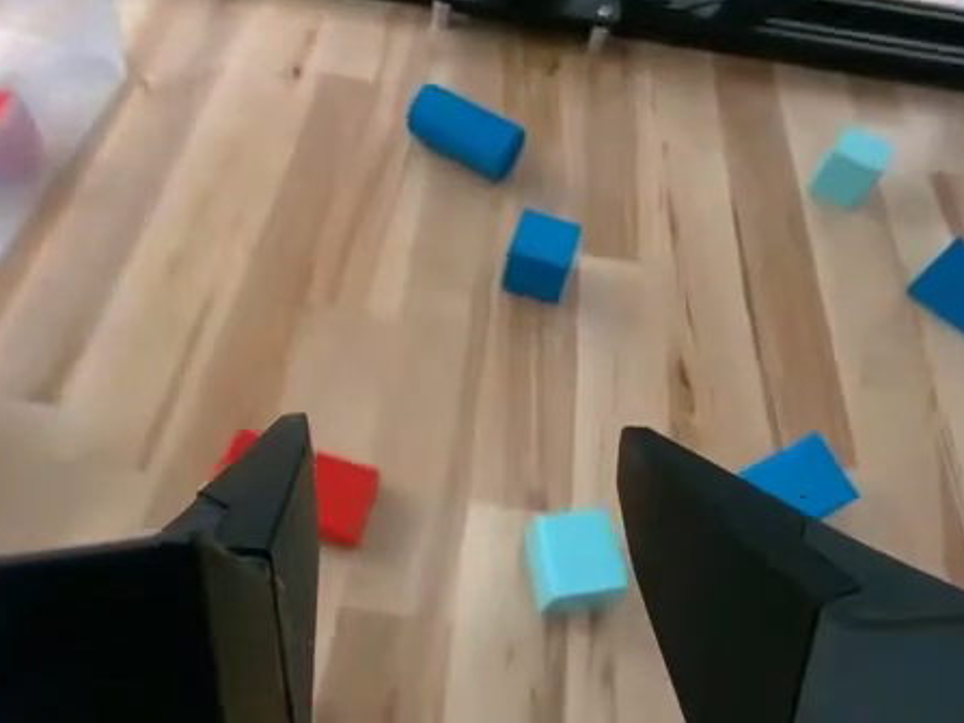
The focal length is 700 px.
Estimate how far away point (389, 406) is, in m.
0.310
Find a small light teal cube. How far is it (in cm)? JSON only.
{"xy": [576, 568], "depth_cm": 25.0}
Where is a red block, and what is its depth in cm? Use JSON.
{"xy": [348, 482], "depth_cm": 27.4}
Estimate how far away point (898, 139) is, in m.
0.454
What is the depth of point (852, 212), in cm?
41.0
